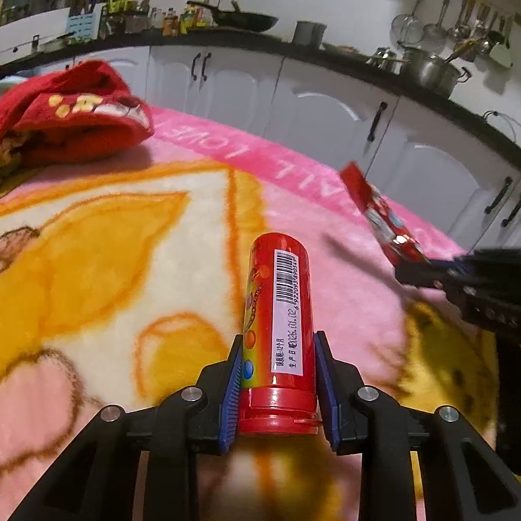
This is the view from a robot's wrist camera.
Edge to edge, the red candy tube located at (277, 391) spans 3 cm.
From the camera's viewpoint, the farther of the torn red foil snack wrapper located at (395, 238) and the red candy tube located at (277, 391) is the torn red foil snack wrapper.
